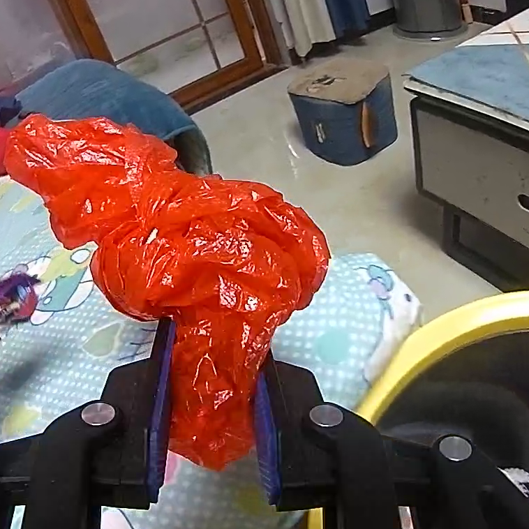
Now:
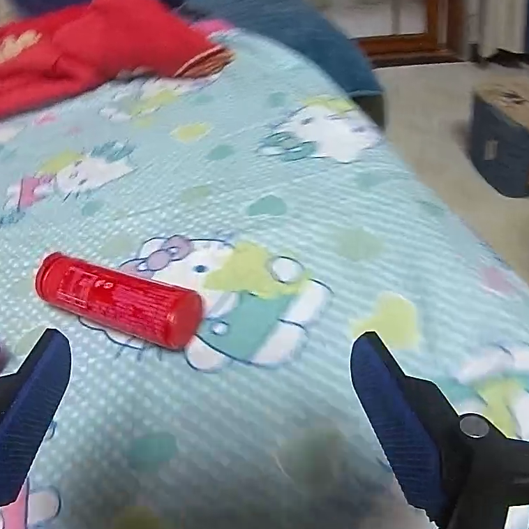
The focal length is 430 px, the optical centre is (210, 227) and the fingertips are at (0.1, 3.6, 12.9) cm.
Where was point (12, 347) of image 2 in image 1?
out of view
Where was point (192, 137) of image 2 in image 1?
[24, 205]
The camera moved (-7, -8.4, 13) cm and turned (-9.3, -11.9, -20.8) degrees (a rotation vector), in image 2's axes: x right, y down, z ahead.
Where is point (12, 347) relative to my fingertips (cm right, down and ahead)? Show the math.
Same point in image 1: out of view, so can't triangulate
Depth ≈ 22.5 cm
Right of the camera ≈ -11.5 cm
Down from the camera ≈ 7.0 cm
Offset = (right, down, depth) − fingertips = (-11.5, 7.0, 22.5) − (0.1, 3.6, 12.9) = (-11.6, 3.4, 9.6) cm
If I closed now, would that point be between the fingertips? no
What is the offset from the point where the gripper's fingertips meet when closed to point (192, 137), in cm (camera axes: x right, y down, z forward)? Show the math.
Same point in image 1: (24, 205)
Lens distortion: too large to triangulate
Depth ≈ 36.3 cm
Right of the camera ≈ -1.6 cm
Down from the camera ≈ -7.8 cm
Offset = (right, down, depth) − fingertips = (-1.6, -7.8, 36.3) − (0.1, 3.6, 12.9) = (-1.7, -11.4, 23.4) cm
If I closed now, would that point be between the fingertips? no
